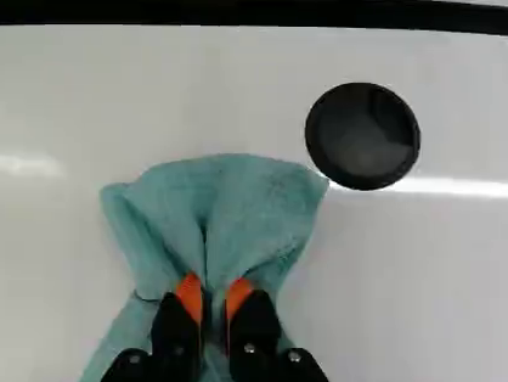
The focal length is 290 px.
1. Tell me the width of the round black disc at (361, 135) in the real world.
9.1 centimeters
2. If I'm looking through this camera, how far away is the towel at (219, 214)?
17.8 centimeters
